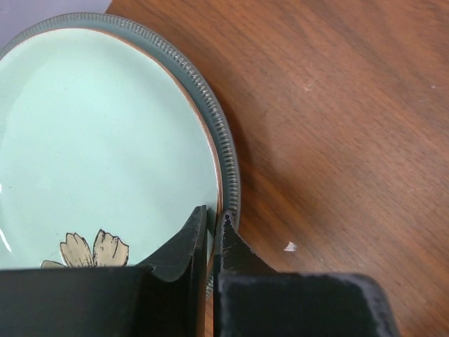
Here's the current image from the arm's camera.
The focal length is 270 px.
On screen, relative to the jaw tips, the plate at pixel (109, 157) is higher.
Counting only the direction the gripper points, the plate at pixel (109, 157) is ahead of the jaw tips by 0.050 m.
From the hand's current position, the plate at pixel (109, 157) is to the left.
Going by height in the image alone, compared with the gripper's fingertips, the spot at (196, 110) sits higher.
